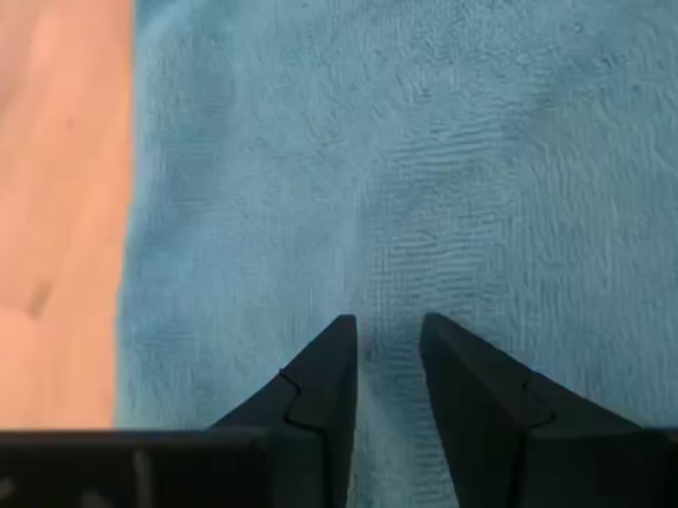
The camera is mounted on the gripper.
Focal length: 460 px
the camera and point (550, 122) more than 20 cm apart?
a. No b. Yes
a
Does point (112, 443) sit beyond the 1.9 cm mark from the camera?
a. No b. Yes
b
Let me know whether point (130, 297) is farther from the camera than 20 cm.
a. Yes b. No
b
How far away does point (577, 343) sit from the point where this was shot?
a. 31 cm b. 10 cm c. 18 cm
b
Range to point (175, 302)?
a. 7 cm b. 14 cm
b
depth from camera for point (226, 457)
a. 4 cm b. 2 cm
a
